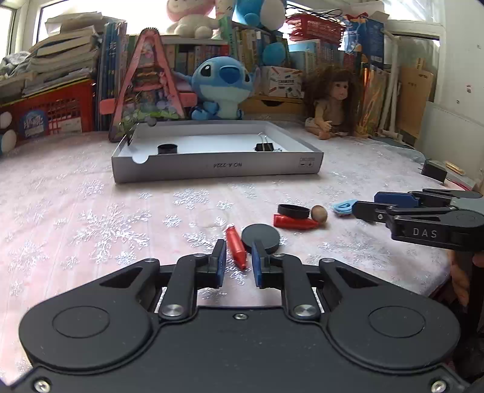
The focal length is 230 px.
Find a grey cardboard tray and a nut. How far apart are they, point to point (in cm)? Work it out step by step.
Grey cardboard tray: at (212, 169), depth ≈ 29.1 cm
Nut: at (319, 214), depth ≈ 22.1 cm
Difference across the image ≈ 12.9 cm
Depth difference = 29.1 - 22.1 = 7.0 cm
Total distance = sqrt(difference across the image^2 + depth difference^2) = sqrt(12.9^2 + 7.0^2) = 14.7 cm
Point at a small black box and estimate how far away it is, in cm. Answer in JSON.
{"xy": [434, 171], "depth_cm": 41.8}
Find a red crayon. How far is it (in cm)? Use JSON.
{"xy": [237, 246], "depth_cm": 17.4}
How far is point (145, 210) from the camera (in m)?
0.219
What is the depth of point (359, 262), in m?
0.177
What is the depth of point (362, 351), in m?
0.039
